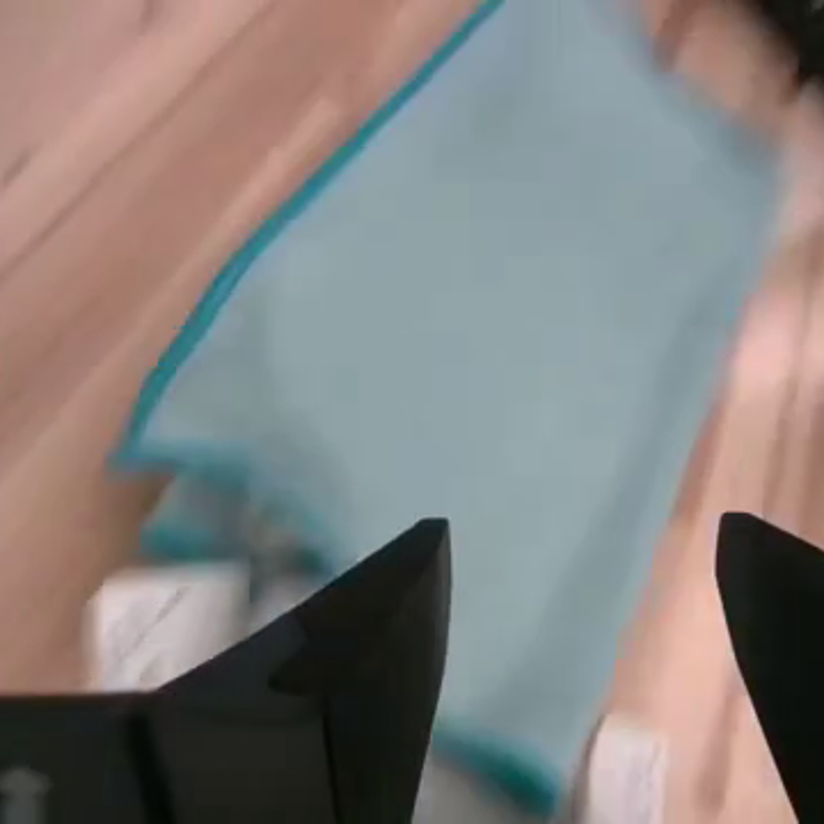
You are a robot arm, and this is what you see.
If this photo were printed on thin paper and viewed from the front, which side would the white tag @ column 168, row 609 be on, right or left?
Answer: Left.
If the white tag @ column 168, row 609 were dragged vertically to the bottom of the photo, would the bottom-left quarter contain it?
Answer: Yes.
